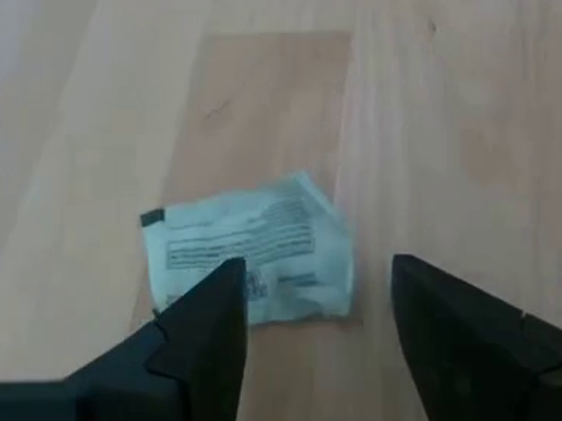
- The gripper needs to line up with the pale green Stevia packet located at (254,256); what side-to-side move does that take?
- left 14 mm
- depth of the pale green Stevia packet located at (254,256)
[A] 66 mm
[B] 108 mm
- B
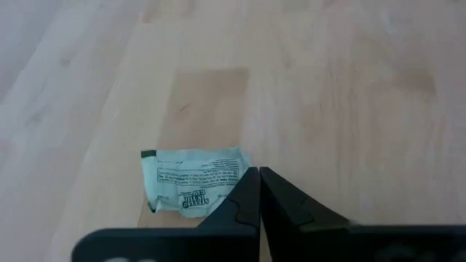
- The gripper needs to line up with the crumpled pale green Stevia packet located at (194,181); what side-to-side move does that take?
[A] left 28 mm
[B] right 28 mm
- A
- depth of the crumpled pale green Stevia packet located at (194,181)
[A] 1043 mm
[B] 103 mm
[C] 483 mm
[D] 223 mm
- B
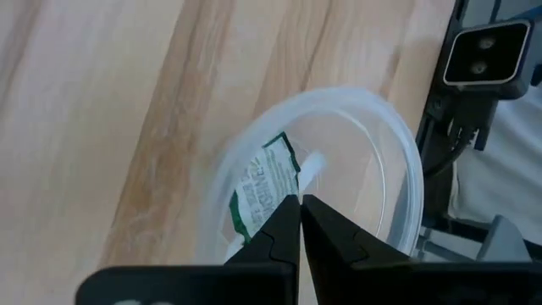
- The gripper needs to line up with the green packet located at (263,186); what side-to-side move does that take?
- left 15 mm
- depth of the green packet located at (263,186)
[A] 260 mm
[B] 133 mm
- B
